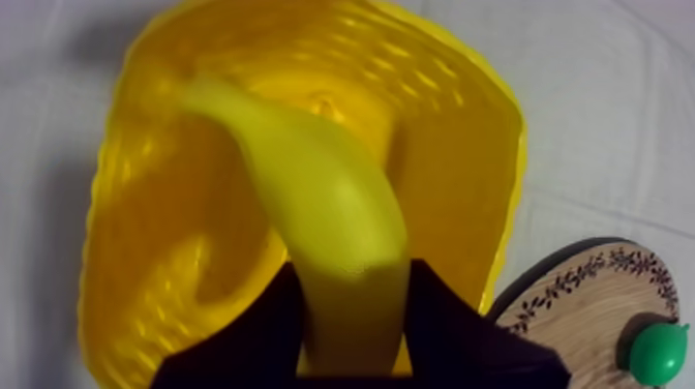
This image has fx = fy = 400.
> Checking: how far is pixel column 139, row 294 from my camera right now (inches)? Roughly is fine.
Pixel column 139, row 294 sits about 8 inches away.
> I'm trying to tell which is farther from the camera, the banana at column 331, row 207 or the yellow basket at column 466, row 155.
The farther one is the yellow basket.
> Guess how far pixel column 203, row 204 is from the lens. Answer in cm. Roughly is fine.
Estimated at 25 centimeters.
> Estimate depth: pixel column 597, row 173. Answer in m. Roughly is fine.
Somewhere near 0.31 meters.
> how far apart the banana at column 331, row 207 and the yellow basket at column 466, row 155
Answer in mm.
They're about 123 millimeters apart.
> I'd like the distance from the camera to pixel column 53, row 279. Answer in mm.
Close to 244 millimeters.
